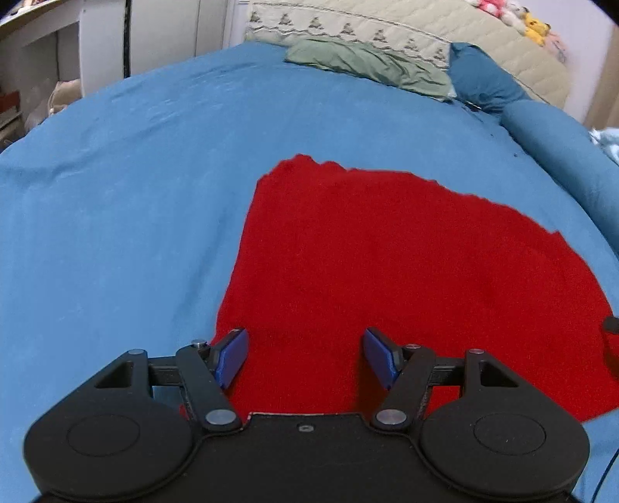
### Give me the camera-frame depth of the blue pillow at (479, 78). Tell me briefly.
Close to 88.6 centimeters.

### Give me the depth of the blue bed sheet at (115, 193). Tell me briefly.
Close to 21.5 centimeters.

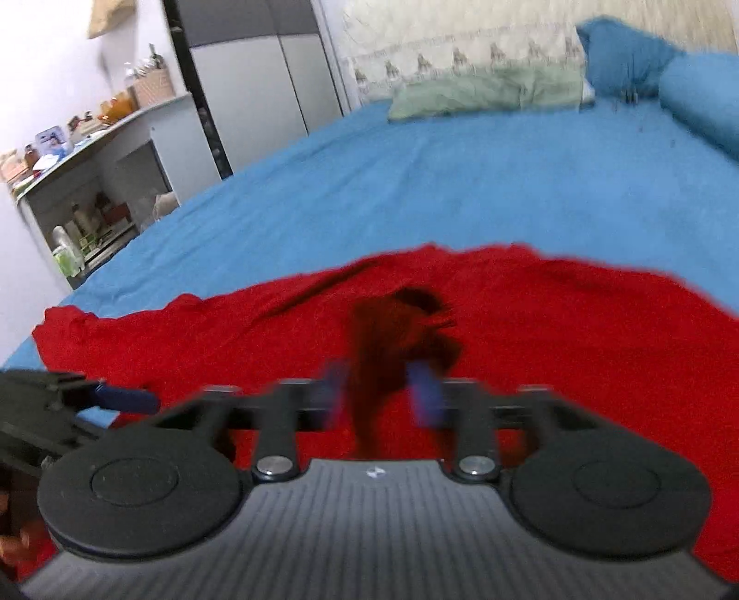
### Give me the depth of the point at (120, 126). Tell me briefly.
Close to 65.4 centimeters.

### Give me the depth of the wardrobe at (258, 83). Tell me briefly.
Close to 105.2 centimeters.

